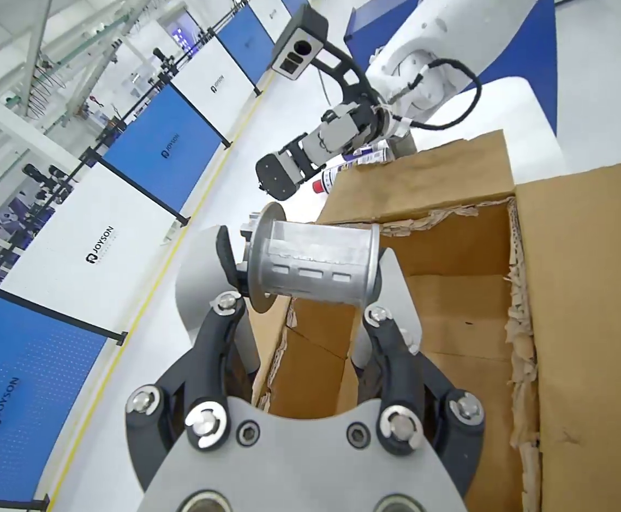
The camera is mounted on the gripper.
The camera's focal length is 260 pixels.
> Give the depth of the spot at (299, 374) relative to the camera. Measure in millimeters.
320 millimeters or so.
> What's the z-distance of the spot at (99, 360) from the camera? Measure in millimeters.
It's roughly 2340 millimeters from the lens.
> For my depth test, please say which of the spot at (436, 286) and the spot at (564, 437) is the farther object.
I'd go with the spot at (436, 286).
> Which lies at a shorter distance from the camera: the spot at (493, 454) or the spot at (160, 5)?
The closer one is the spot at (493, 454).
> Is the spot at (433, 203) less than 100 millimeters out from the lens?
no
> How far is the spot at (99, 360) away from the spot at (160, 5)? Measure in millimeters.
approx 7863 millimeters
